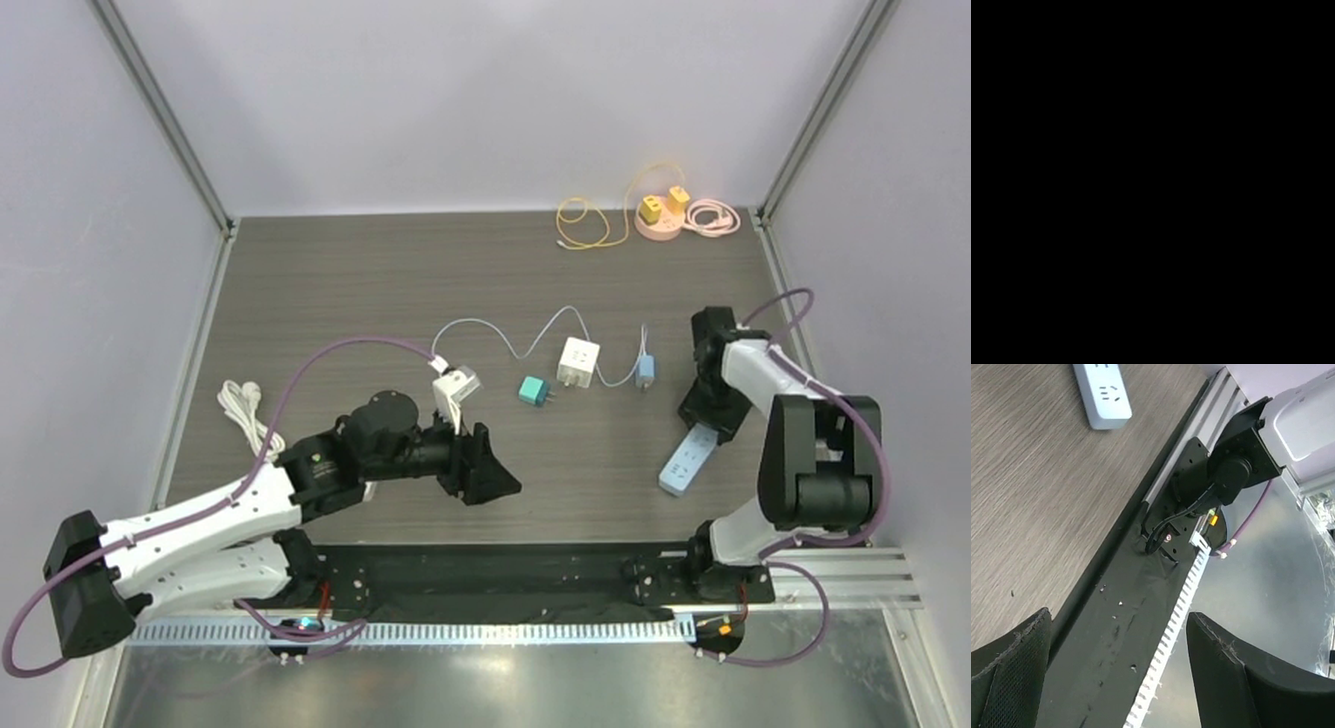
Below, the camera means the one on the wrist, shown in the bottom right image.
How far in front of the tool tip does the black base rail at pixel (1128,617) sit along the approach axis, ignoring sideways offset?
12.7 cm
